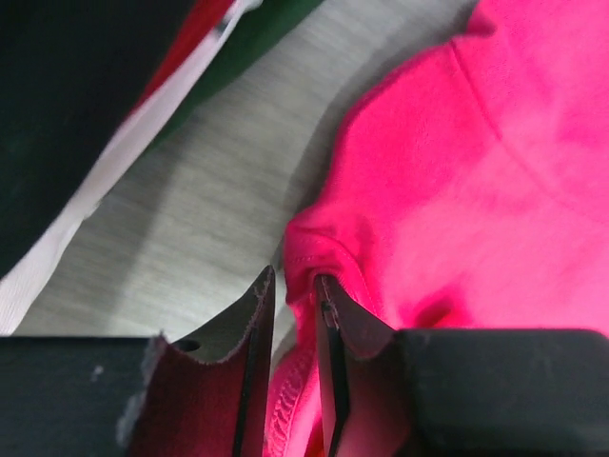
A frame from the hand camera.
As far as I can tell, the point at (164, 177) is 0.133 meters from the camera.
Of the pair the point at (390, 99) and the point at (234, 443), the one farther out is the point at (390, 99).
The camera sees the point at (381, 261) at a depth of 0.151 meters.
The camera's distance to the point at (297, 209) comes out to 0.144 meters.
Measured from the camera, the point at (373, 230) is 0.146 meters away.
The point at (378, 138) lies at roughly 0.134 meters from the camera.
The straight-line distance between the point at (297, 209) and the point at (234, 443) is 0.093 meters.
